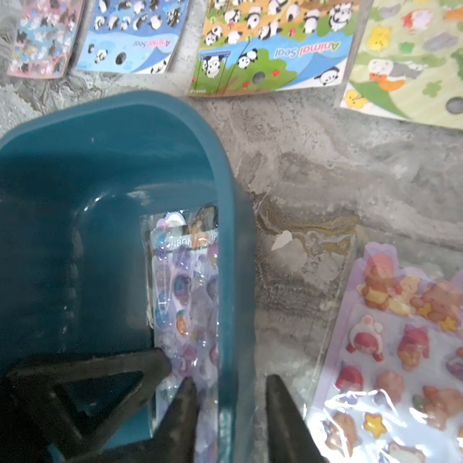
Measured left/right from the fingertips, the lilac sticker sheet seen at <49, 21> sits 17.4 centimeters left.
The forward distance from the fingertips along the gripper's axis to the lilac sticker sheet seen at <49, 21> is 24.4 centimeters.
